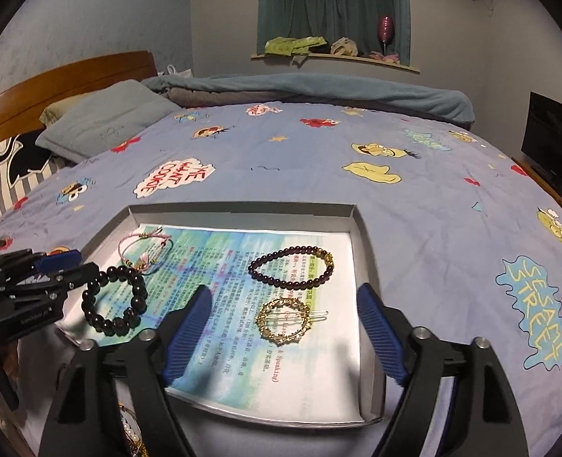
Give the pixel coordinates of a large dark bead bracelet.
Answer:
(138,304)

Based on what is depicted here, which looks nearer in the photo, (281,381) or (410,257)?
(281,381)

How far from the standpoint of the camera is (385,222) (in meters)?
0.248

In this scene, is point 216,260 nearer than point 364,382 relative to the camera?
No

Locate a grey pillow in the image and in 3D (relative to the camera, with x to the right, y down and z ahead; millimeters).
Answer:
(106, 123), at (-701, -422, 650)

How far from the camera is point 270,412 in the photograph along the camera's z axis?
0.343 feet

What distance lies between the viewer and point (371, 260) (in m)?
0.160

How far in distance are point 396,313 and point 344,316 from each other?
3.32 inches

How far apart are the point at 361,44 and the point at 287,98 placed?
75.37 inches

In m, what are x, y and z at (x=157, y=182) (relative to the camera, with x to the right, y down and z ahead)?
(-0.235, -0.088, 0.385)

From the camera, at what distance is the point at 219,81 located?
1.010 m

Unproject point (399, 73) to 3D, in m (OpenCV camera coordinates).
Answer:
(1.109, -1.463, 1.580)

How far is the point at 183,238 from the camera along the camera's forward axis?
25.0 cm

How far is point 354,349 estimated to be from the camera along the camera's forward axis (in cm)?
13.5

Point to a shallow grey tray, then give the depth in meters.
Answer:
(248, 209), 0.242 meters

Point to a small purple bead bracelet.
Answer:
[255, 271]

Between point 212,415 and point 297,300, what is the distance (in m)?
0.109

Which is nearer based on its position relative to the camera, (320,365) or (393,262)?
(320,365)

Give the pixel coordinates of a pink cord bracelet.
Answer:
[147, 261]

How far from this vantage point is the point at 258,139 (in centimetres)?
53.4

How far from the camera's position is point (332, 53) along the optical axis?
171.1cm

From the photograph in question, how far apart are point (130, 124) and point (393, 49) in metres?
2.469

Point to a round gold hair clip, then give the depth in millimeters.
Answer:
(264, 328), 157 millimeters
